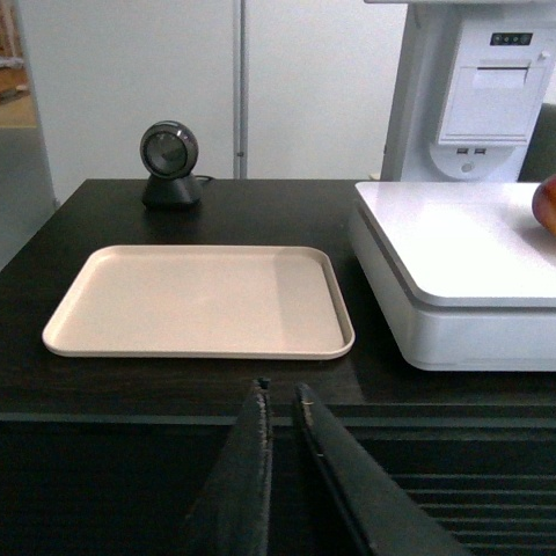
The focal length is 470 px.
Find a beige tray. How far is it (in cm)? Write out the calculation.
Pixel: (139, 300)
Edges: (63, 300), (343, 303)
Size in the image = √((343 - 63)² + (303 - 300)²) = 280 px
Real size ≈ 30.3 cm
Depth = focal length · real size / size in the image = 470 · 30.3 / 280 = 50.9 cm
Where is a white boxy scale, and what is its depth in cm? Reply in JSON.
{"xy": [482, 323], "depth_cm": 37.2}
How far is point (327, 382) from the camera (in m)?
0.407
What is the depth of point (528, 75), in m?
0.570
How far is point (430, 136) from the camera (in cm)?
64.0
